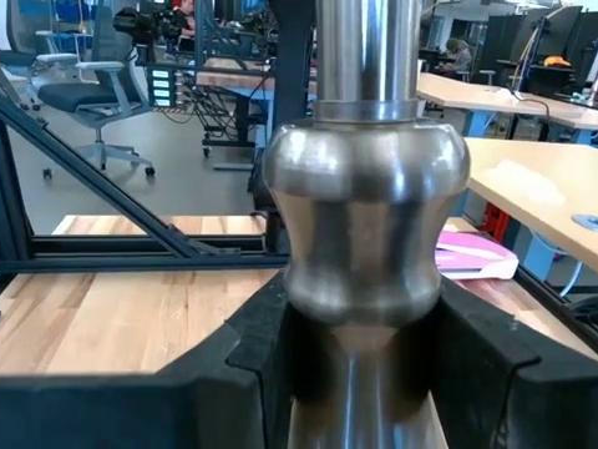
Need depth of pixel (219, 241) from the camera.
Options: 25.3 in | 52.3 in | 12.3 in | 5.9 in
25.3 in
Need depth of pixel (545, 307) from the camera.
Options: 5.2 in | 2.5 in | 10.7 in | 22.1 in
22.1 in
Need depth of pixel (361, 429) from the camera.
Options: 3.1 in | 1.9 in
3.1 in
